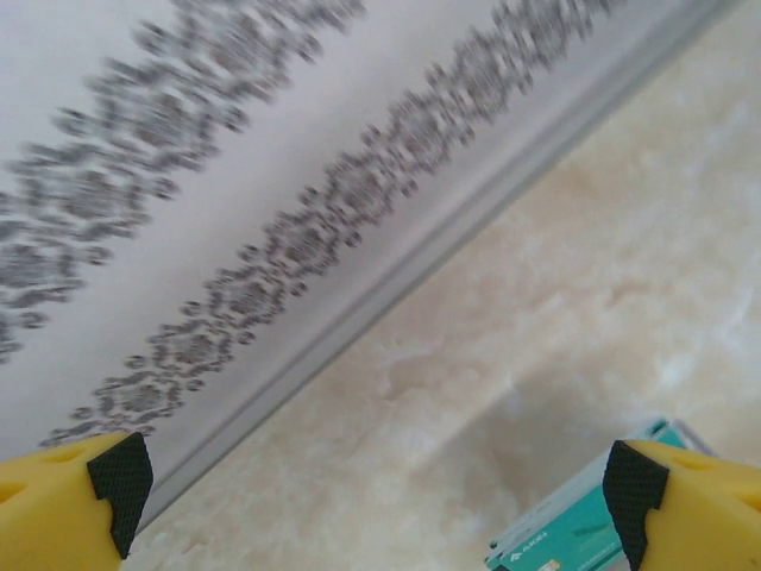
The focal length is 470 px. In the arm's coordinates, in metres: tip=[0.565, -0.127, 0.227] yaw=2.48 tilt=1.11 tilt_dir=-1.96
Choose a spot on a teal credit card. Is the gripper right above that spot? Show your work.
Teal credit card: at (566, 534)
Where the gripper would land: (526, 529)
Offset right in the image ≈ 0.013 m
Offset up in the image ≈ -0.002 m
Image right, in the arm's axes = (cos(yaw), sin(yaw)) = (cos(2.48), sin(2.48)) = (-0.789, 0.614)
Image up, in the arm's axes = (-sin(yaw), cos(yaw)) = (-0.614, -0.789)
Move = offset right · image right + offset up · image up = 0.013 · (-0.789, 0.614) + (-0.002) · (-0.614, -0.789) = (-0.009, 0.010) m
New position = tip + move = (0.565, -0.127) + (-0.009, 0.010) = (0.556, -0.117) m
Length of the move = √((-0.009)² + 0.010²) = 0.013 m
Lined up (within 0.02 m)? 0.013 < 0.02, so yes
